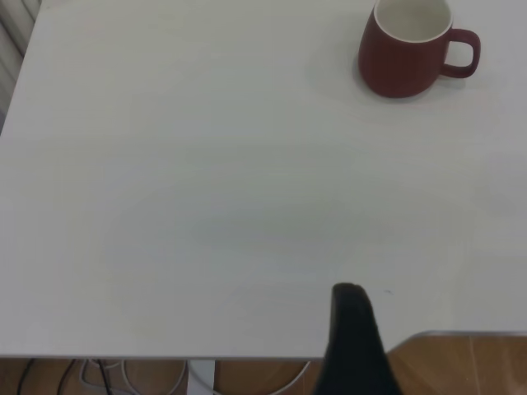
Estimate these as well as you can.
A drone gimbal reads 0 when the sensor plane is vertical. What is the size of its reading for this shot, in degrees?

Approx. 64 degrees.

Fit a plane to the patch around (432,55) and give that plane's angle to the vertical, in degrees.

Approx. 4 degrees.

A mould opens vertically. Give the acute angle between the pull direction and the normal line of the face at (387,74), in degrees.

Approx. 88 degrees.

